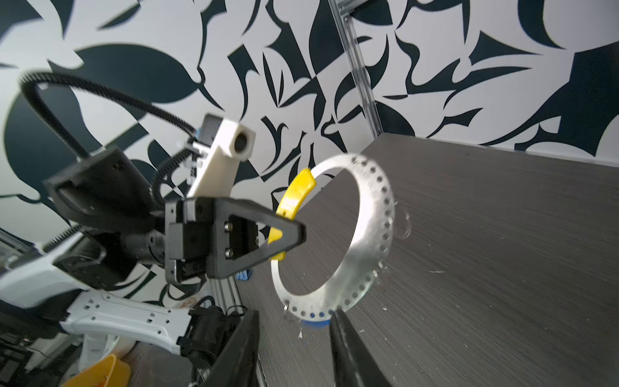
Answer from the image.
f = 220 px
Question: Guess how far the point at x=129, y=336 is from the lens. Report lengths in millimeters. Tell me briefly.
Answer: About 392 millimeters.

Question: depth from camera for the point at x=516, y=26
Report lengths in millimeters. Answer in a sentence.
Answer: It's 399 millimeters away.

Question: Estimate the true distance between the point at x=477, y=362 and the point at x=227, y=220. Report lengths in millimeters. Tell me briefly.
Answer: Around 386 millimeters.

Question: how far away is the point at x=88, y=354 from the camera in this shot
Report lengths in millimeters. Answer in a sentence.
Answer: I'd say 643 millimeters.

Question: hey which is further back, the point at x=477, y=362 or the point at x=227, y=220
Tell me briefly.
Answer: The point at x=477, y=362, I'd say.

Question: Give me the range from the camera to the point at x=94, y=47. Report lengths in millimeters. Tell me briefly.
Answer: Roughly 463 millimeters from the viewpoint.

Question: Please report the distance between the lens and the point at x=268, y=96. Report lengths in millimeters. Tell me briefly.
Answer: 658 millimeters from the camera.

